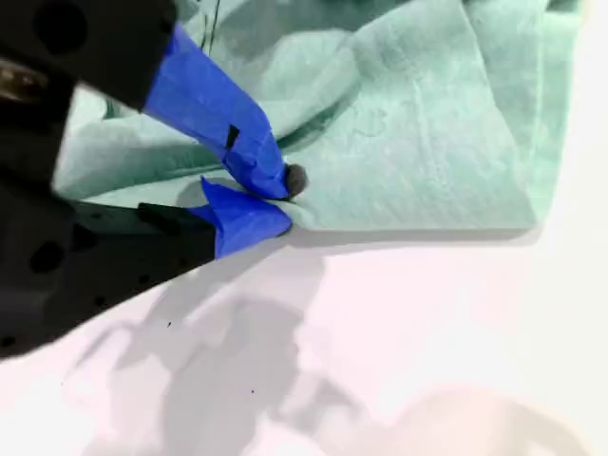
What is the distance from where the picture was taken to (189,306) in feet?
0.519

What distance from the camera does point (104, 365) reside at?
0.167 m

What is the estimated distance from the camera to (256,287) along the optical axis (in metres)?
0.150

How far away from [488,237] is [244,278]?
92 mm

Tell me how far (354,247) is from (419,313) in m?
0.033

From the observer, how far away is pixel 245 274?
0.502ft

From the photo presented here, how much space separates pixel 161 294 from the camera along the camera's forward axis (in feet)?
0.539

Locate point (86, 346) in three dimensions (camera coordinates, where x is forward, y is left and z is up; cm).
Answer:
(17.4, 10.3, -5.3)

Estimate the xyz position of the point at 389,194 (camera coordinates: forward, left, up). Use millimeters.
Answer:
(123, -27, 13)

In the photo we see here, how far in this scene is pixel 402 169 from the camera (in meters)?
0.122

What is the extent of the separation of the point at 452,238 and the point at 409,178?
0.028 m

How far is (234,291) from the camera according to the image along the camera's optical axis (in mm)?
153

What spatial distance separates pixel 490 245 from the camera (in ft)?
0.409

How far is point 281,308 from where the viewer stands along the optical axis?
0.471 feet

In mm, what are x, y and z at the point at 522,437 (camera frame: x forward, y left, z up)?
(110, -64, -61)
